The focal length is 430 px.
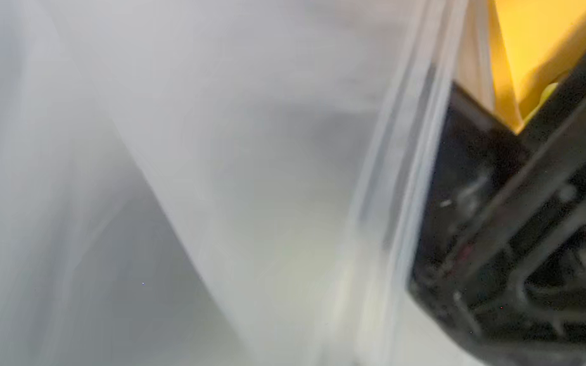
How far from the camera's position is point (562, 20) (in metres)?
0.22

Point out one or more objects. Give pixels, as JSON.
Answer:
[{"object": "frosted zip-top bag", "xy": [248, 90]}]

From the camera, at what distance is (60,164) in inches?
6.62

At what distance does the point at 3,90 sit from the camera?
0.538ft

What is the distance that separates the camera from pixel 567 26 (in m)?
0.22
